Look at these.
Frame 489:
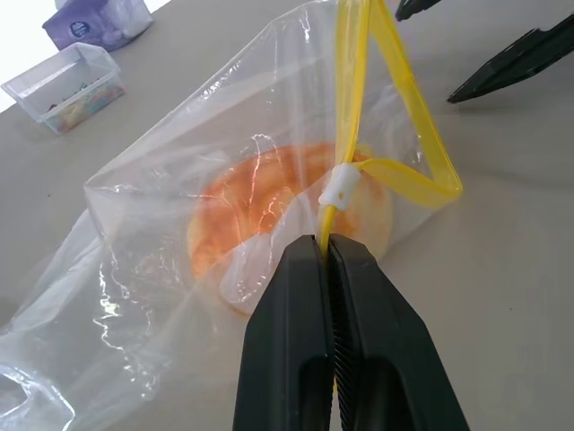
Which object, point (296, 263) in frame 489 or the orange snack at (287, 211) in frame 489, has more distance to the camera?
Probably the orange snack at (287, 211) in frame 489.
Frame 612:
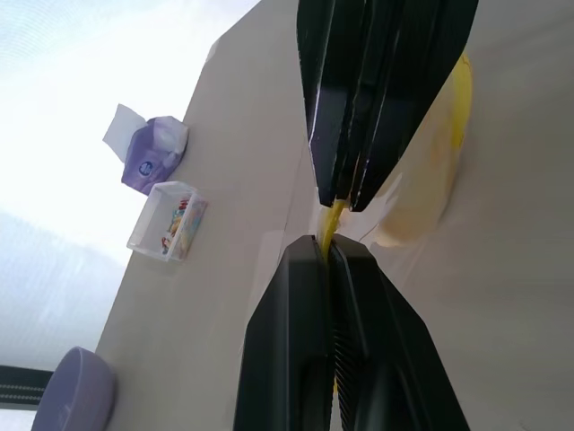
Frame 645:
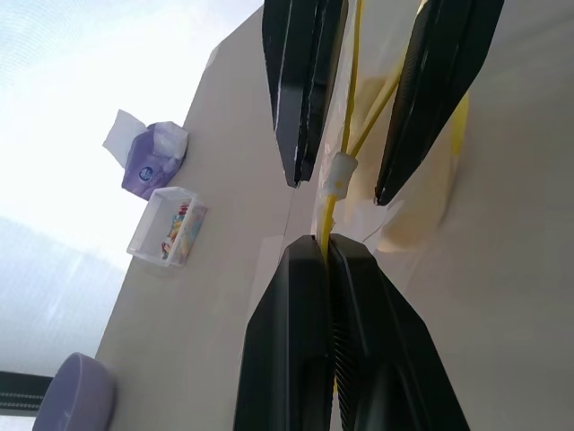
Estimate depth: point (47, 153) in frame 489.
It's 32.9 cm away.
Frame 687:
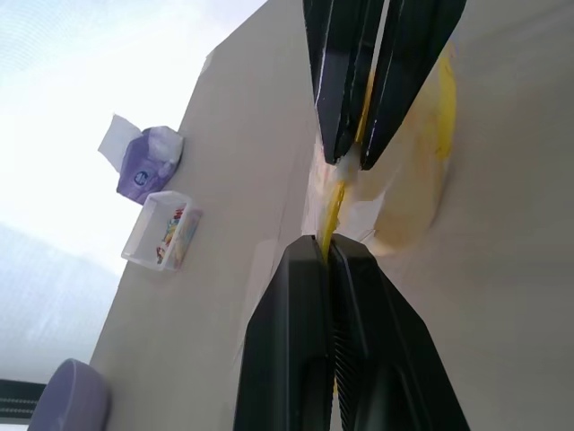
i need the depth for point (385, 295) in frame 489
It's about 6.8 cm away.
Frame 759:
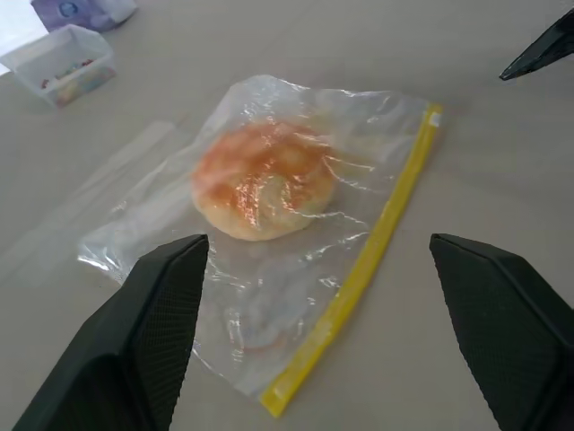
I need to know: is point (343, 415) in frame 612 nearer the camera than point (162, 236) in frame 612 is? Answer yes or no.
Yes.
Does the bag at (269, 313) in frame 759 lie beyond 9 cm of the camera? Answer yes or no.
Yes.
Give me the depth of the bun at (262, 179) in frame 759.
Somewhere near 20.8 cm.
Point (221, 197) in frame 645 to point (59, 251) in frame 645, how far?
approx 54.7 cm
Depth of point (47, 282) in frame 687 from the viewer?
It's about 75.0 cm away.
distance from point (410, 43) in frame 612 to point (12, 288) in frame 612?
Estimated: 89.5 cm.
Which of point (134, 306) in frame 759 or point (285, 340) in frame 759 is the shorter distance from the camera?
Point (134, 306) in frame 759 is closer to the camera.
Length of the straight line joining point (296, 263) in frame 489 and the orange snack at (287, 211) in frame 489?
Just about 5.7 cm.
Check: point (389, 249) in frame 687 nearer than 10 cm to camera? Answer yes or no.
No.
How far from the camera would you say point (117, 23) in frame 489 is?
About 50.5 cm from the camera.
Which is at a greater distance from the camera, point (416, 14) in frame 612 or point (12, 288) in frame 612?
Farther: point (12, 288) in frame 612
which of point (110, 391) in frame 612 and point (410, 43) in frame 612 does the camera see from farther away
Point (110, 391) in frame 612, it's more distant.
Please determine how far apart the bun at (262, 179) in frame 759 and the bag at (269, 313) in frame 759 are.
Approximately 7.8 cm.
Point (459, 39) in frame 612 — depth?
It's roughly 6.8 cm from the lens.
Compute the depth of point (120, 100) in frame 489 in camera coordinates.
Close to 36.3 cm.
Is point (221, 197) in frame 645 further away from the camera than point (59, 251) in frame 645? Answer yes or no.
No.
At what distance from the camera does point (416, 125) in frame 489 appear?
Depth: 16.8 cm.
